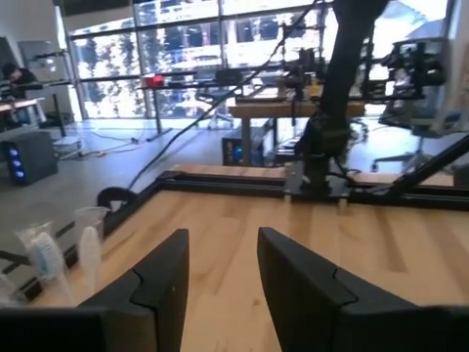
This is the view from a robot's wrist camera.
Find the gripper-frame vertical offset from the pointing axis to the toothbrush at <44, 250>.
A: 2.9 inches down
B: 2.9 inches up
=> A
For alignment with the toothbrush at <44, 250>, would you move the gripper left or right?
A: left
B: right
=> A
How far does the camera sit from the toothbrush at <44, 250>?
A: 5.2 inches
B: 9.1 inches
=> B
